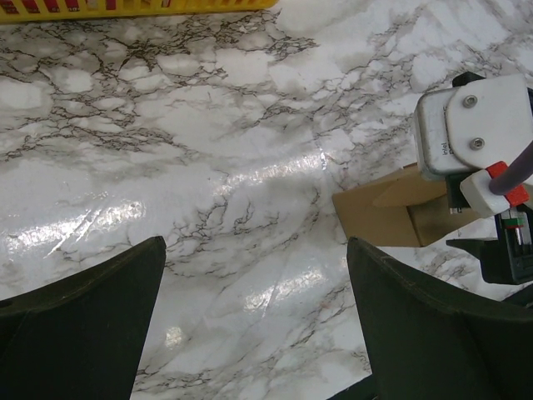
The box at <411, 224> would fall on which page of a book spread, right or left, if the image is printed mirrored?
left

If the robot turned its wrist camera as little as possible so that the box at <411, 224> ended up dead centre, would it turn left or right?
right

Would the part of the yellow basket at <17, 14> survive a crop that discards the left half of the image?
no

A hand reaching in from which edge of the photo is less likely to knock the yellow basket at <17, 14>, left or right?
right

